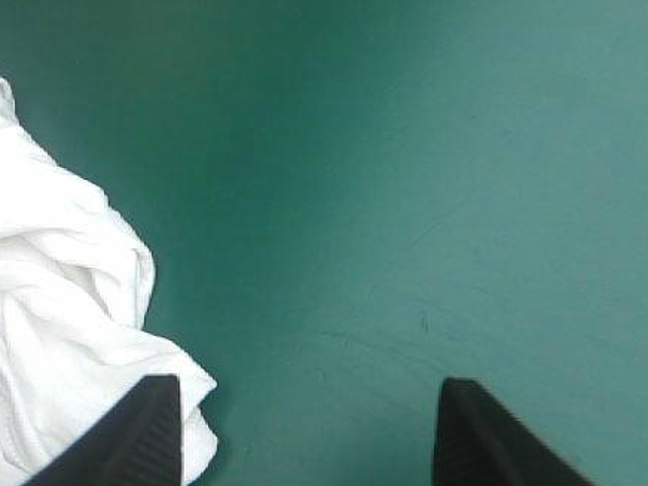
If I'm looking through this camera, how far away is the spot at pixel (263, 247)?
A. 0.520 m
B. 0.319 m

B.

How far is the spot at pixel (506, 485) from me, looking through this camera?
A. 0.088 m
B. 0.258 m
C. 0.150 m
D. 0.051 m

A.

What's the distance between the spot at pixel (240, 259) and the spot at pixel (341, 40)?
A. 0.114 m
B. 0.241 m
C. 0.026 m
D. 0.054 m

A.

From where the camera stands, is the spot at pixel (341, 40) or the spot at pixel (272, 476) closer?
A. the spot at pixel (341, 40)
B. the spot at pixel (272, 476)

B.

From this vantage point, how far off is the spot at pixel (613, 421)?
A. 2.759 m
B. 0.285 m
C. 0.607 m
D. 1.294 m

B.

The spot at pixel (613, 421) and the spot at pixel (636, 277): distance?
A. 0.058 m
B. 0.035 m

A.

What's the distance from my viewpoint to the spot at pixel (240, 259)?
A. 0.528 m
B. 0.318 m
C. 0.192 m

B.

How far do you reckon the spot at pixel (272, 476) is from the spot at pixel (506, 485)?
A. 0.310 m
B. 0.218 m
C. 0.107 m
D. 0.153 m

B.

